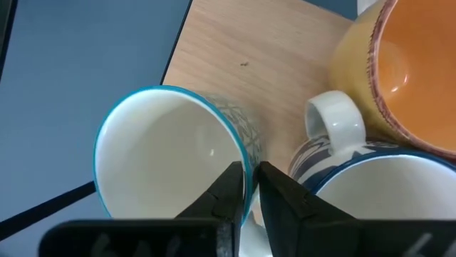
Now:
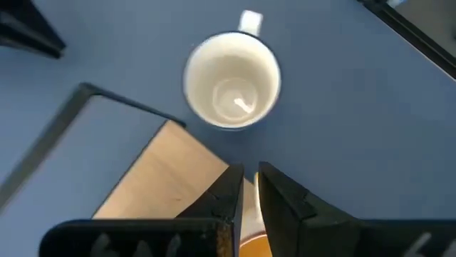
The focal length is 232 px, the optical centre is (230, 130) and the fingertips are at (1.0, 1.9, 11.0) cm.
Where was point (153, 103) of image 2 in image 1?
out of view
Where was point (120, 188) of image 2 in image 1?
[171, 69]
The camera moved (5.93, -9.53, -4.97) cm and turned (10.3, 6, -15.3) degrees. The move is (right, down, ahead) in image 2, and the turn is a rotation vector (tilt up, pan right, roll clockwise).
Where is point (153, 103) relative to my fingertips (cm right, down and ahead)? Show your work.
In image 1: out of view, so can't triangulate
Estimated depth ~ 30.3 cm
Right of the camera = (x - centre x) * depth / focal length = (153 - 230) * 30.3 / 232 = -10.1 cm
Down from the camera = (y - centre y) * depth / focal length = (103 - 130) * 30.3 / 232 = -3.5 cm
Offset = (right, down, depth) - fingertips = (-10.1, -3.5, 30.3) - (1.0, 1.9, 11.0) = (-11.1, -5.4, 19.3) cm
Would closing now pinch that exact spot? no
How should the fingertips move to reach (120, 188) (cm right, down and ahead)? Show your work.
In image 1: (171, 69)
Lens distortion: small
With the camera's turn undone = (171, 69) rotated by (-10.3, -6, 15.3) degrees = (160, 94)
Shift in y = 94 - 188 = -94 px
Pixels from centre = 94 - 130 = -36 px
Depth = (focal length * move down - pixels from centre * move ahead) / shift = (232 * (-9.53) - (-36) * (-4.97)) / (-94) = (-2210.96 - 178.92) / (-94) = -2389.88 / (-94) = 25.4 cm
Right of the camera ~ -12.2 cm
Down from the camera ~ 6.4 cm
Offset = (right, down, depth) - fingertips = (-12.2, 6.4, 25.4) - (1.0, 1.9, 11.0) = (-13.2, 4.5, 14.4) cm
Would closing now pinch that exact spot? no
